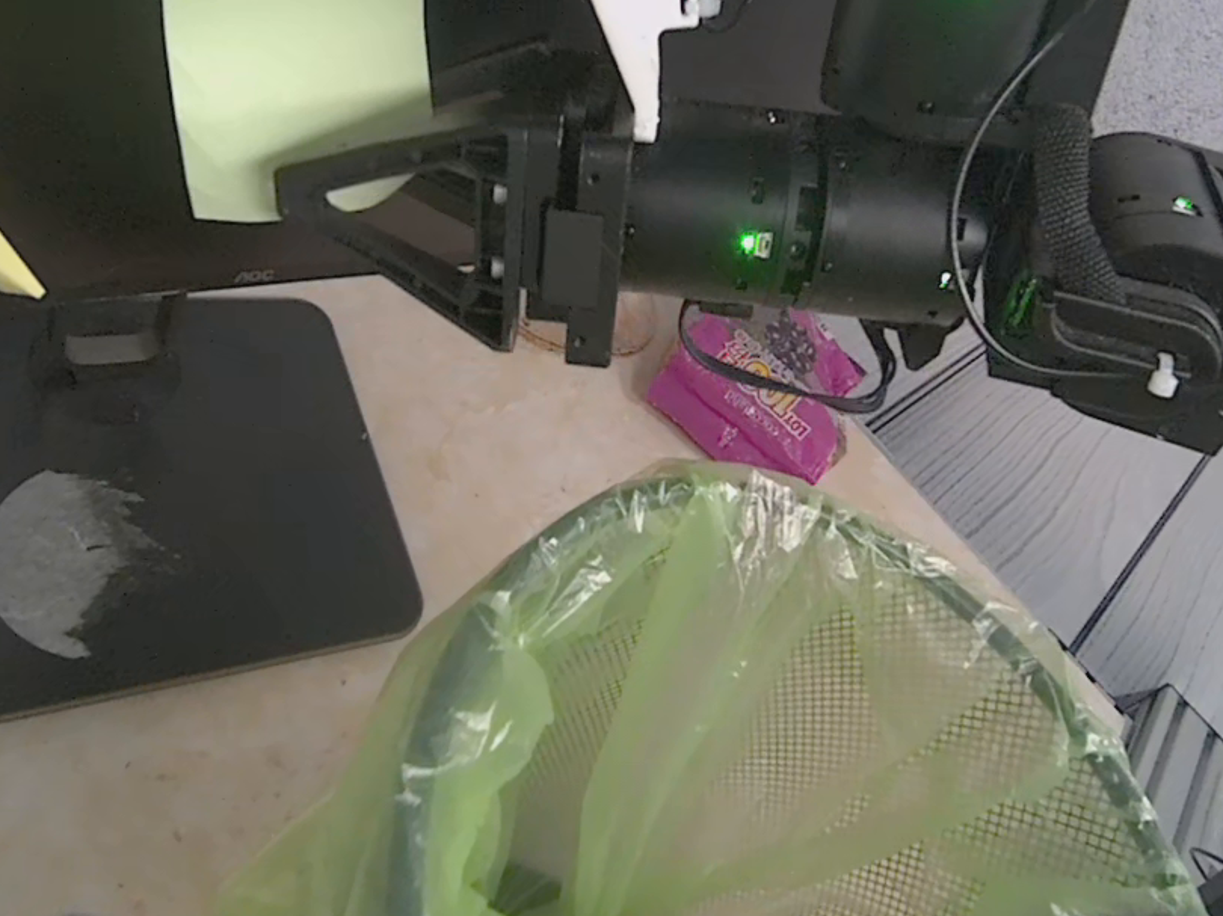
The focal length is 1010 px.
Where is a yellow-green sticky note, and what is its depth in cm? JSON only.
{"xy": [292, 24], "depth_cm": 30.1}
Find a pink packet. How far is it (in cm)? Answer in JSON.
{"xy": [754, 426], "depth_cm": 67.3}
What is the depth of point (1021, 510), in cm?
82.8
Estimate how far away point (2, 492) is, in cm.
44.8
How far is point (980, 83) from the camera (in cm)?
26.0
